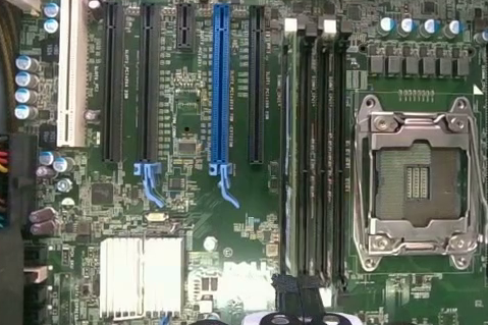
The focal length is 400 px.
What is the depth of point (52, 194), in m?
0.227
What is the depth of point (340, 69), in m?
0.236
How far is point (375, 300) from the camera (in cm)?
23.6
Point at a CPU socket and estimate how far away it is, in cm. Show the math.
Location: (419, 202)
Edges: (420, 113), (421, 254)
Apparent size = sqrt((421 - 420)^2 + (254 - 113)^2) = 141 px
Physical size: about 8.3 cm
Depth = focal length * physical size / apparent size = 400 * 8.3 / 141 = 23.5 cm
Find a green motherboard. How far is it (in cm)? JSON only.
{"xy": [233, 248], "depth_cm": 23.2}
